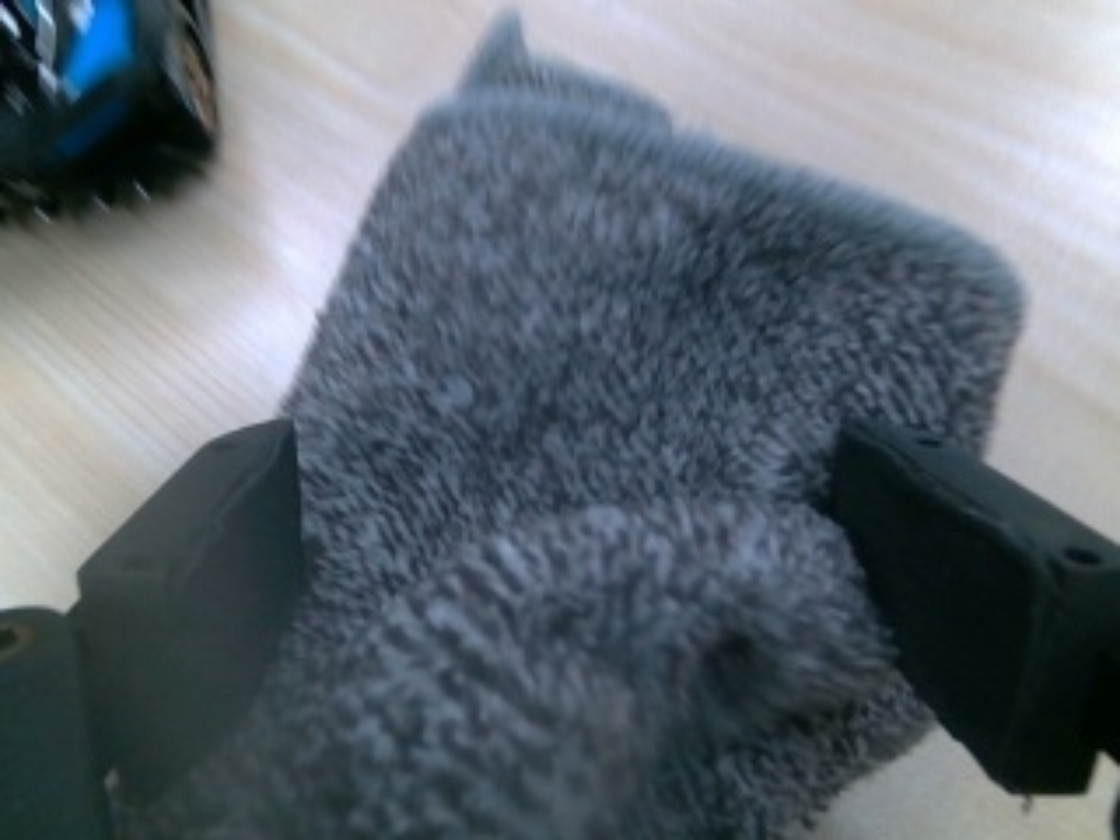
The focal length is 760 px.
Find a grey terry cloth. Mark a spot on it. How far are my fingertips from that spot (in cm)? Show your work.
Where the fingertips would meet: pixel (556, 463), depth ≈ 11.2 cm
Grey terry cloth: pixel (684, 271), depth ≈ 11.2 cm
Forward = object depth - fingertip depth = 11.2 - 11.2 = 0.0 cm
Right of the fingertips ≈ 1.9 cm
Down from the fingertips ≈ -2.8 cm
Total distance = √(forward² + right² + down²) = √(0.0² + 1.9² + (-2.8)²) = 3.4 cm
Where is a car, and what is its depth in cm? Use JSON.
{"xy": [8, 110], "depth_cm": 12.6}
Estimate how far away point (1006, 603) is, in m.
0.07
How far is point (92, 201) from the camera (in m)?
0.15
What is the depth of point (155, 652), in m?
0.06
